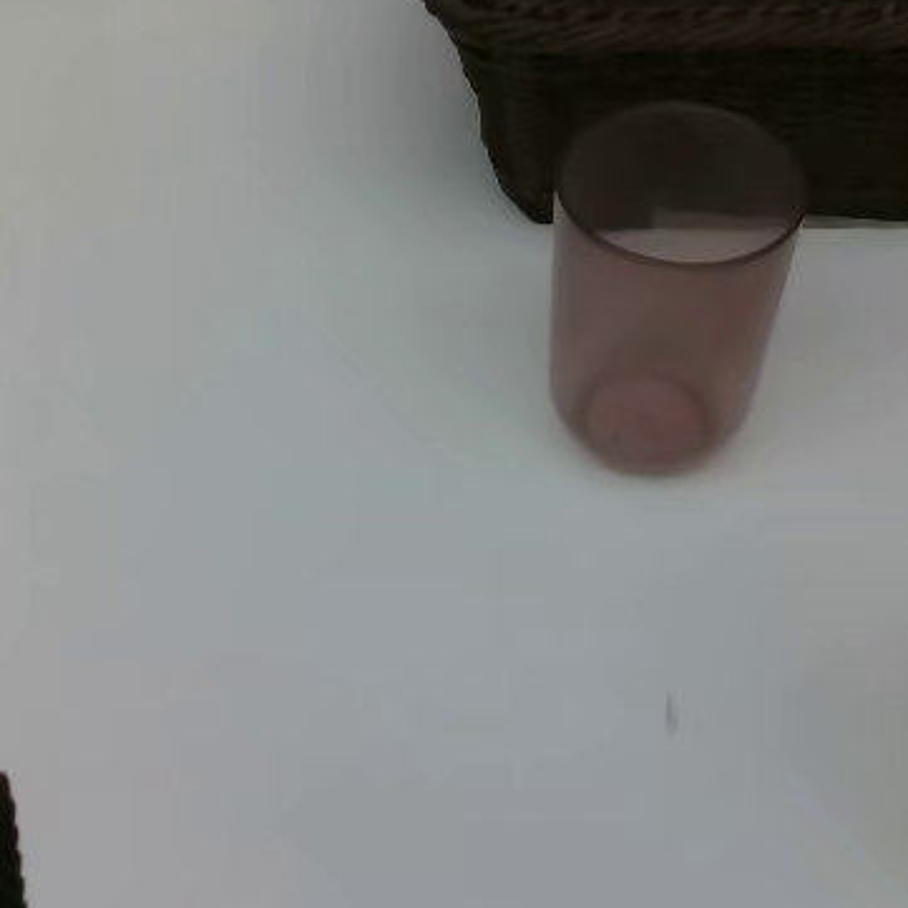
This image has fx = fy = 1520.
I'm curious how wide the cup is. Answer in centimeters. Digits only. 6.3
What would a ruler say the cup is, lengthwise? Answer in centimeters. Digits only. 11.0
